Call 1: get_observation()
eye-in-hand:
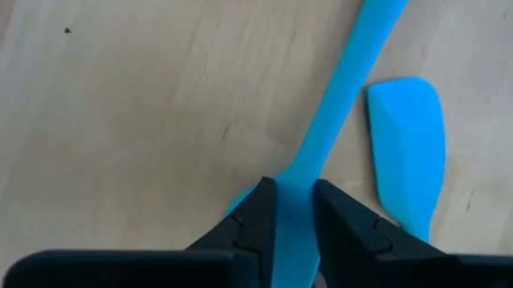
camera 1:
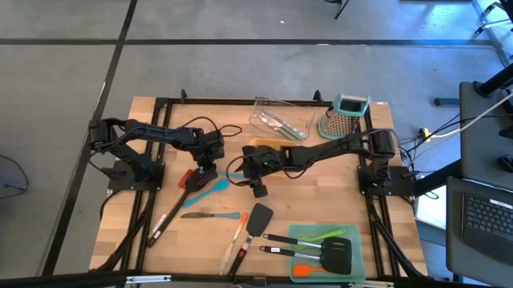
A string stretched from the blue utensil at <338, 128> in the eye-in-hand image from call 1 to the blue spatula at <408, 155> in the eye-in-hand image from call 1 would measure thirty-nine millimetres.
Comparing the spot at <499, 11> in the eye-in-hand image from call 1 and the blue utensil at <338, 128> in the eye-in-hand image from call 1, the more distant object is the spot at <499, 11> in the eye-in-hand image from call 1.
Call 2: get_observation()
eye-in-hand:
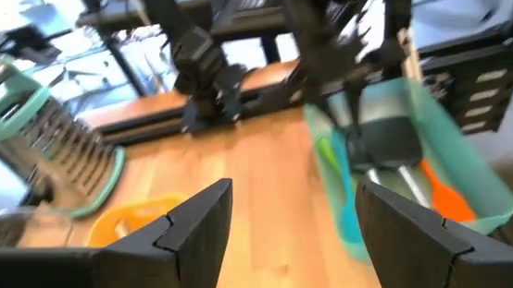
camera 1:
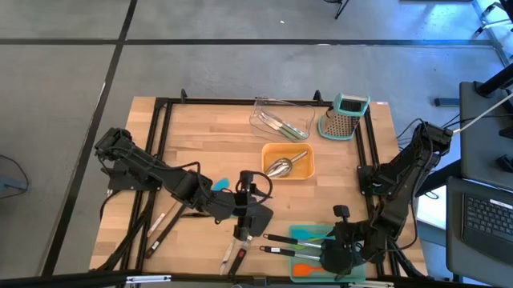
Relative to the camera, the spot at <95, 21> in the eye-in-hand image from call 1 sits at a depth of seventy-eight millimetres.
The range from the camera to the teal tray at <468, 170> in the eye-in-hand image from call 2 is three hundred seventy millimetres.
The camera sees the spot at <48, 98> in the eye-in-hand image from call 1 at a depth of seventy-nine millimetres.
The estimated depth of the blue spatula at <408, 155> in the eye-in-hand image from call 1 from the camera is one hundred twenty millimetres.
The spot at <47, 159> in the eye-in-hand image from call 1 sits eighty-two millimetres from the camera.
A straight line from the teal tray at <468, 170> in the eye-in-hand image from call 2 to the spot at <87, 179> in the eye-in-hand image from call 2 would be five hundred eighty-two millimetres long.
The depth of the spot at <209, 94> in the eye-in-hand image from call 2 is five hundred sixty-four millimetres.
